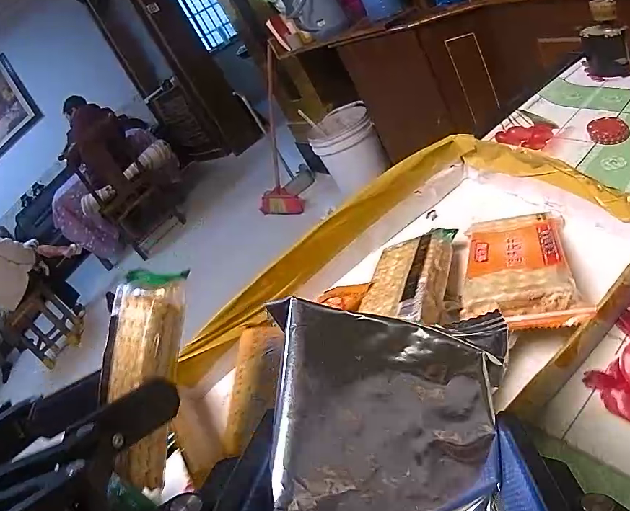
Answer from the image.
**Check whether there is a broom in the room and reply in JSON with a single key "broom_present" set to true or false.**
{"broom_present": true}

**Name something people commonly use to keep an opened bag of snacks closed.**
A bag clip

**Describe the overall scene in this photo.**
A box edged with yellow tape holds several packaged snacks and sits on a table with a colorful patterned cover, with a silver foil package in the foreground. Black gripper parts show along the bottom edge. Behind the table is a tiled room where people sit on wooden seats, with a broom and a white bucket near a brown wooden counter.

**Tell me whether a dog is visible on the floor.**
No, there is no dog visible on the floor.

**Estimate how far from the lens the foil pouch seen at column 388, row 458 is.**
approximately 3.7 in

